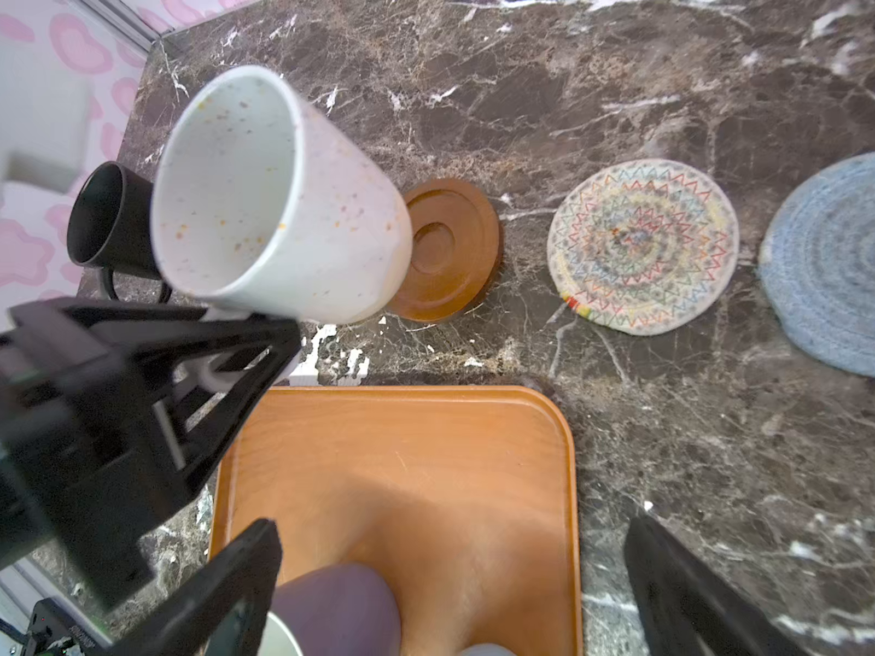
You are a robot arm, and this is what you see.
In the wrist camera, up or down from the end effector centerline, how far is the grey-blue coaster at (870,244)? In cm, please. Jog 3.9 centimetres up.
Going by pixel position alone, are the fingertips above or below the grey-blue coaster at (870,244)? The fingertips appear below the grey-blue coaster at (870,244) in the frame.
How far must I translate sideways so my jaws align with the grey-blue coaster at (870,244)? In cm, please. 21.2 centimetres to the right.
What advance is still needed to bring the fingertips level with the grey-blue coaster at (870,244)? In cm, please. Looks like 11.7 centimetres.
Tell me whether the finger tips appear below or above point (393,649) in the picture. In the picture, the finger tips are above point (393,649).
